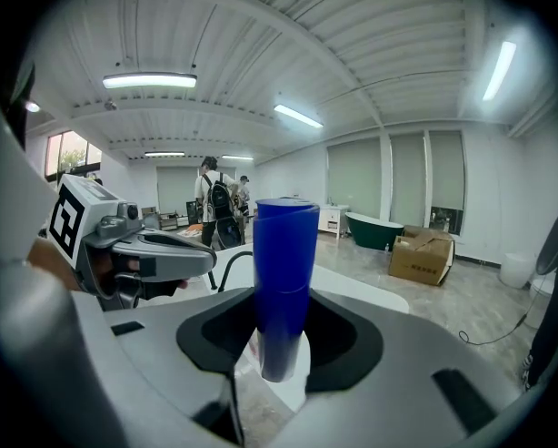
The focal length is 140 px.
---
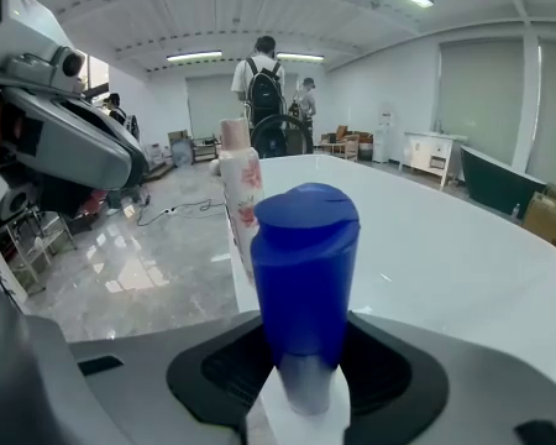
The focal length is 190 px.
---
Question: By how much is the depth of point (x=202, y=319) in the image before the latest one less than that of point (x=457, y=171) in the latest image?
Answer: 219 cm

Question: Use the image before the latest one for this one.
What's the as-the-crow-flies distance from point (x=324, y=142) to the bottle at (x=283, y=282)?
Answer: approximately 470 cm

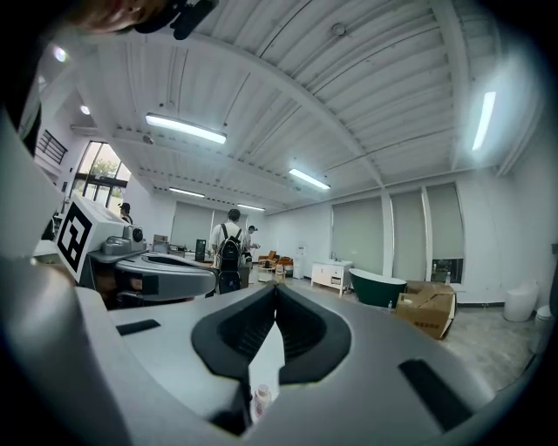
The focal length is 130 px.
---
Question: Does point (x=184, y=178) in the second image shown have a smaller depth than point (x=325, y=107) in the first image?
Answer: no

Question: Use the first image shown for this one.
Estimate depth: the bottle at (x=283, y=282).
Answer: approximately 7 cm

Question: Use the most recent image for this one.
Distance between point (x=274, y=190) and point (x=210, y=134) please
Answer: approximately 297 cm

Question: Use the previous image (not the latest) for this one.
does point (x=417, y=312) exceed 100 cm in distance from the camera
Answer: no

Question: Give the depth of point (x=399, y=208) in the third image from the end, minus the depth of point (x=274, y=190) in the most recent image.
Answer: -183 cm

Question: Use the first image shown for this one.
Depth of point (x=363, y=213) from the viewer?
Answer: approximately 332 cm

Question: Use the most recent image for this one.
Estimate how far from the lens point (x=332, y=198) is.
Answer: approximately 403 cm

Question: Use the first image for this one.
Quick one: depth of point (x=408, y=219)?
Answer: approximately 246 cm

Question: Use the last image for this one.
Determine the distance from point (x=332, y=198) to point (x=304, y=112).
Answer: approximately 296 cm

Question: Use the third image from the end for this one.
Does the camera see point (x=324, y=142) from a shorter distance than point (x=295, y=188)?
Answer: yes

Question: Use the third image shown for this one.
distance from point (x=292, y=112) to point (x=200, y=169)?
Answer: approximately 288 cm

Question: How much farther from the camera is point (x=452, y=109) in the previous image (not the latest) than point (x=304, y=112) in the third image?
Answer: 60 cm

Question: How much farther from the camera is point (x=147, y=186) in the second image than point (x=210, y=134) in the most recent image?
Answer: 201 cm

